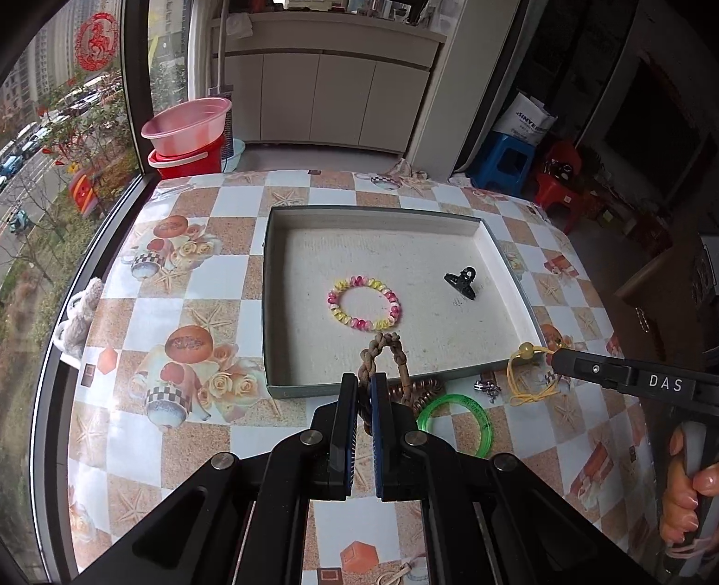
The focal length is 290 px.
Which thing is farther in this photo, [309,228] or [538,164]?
[538,164]

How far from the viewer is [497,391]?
0.261m

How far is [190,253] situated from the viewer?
29.9 centimetres

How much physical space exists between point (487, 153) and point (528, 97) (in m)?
0.496

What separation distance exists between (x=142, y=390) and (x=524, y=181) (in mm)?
2095

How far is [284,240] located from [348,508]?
0.948 feet

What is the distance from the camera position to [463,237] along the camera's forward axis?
39.8 cm

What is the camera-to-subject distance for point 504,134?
4.471ft

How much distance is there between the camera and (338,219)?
1.133 ft

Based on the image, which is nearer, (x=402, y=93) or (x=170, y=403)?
(x=170, y=403)

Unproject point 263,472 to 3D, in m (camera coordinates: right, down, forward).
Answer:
(-0.026, 0.048, 0.063)

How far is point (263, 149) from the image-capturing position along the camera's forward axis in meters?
1.510

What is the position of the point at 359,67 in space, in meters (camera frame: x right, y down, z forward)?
(-0.007, -1.162, 1.144)

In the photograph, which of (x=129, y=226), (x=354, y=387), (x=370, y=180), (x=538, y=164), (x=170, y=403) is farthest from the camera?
(x=538, y=164)

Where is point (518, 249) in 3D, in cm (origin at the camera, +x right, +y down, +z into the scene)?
(26.3, -7.4, 41.8)

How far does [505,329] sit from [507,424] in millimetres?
116

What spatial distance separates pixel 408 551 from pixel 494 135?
187.0cm

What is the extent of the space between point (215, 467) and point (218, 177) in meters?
0.433

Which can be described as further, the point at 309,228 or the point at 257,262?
the point at 309,228

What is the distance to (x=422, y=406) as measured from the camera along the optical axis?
236mm

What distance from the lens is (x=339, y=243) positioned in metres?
0.341

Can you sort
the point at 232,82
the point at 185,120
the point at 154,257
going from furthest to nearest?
1. the point at 232,82
2. the point at 185,120
3. the point at 154,257

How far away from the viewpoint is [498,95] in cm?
112.5
